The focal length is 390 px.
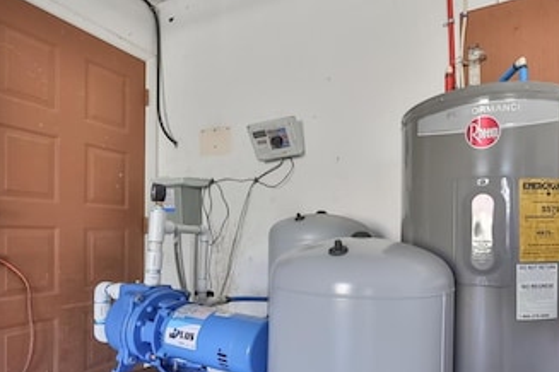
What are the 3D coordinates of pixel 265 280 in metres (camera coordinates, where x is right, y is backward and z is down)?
(-0.05, -1.92, 0.48)

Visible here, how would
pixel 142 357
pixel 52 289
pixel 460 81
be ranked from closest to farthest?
pixel 142 357 < pixel 460 81 < pixel 52 289

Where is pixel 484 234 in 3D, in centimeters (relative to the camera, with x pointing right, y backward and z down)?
(42, -74, 10)

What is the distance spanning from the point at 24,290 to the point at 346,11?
1855 millimetres

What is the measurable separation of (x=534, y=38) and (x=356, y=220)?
907mm

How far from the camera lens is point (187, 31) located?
8.03 feet

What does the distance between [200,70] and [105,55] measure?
0.46 meters

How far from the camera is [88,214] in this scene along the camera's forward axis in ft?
6.88

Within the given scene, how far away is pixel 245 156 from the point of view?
6.95 ft

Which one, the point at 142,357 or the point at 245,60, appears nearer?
the point at 142,357

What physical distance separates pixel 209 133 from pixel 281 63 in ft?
1.76

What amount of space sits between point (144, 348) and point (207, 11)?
6.21ft

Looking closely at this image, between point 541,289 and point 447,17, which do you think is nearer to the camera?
point 541,289

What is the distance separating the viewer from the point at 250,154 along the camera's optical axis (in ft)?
6.90

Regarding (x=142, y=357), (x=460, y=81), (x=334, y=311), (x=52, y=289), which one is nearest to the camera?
(x=334, y=311)

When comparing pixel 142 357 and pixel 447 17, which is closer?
pixel 142 357

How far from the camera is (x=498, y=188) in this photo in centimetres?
75

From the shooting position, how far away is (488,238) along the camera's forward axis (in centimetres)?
74

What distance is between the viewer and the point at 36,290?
1852mm

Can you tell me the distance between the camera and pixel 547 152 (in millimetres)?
742

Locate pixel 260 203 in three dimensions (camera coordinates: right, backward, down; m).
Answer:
(-0.07, -2.02, 0.11)

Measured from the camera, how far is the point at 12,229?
182 centimetres

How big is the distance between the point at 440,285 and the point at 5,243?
1.78 m
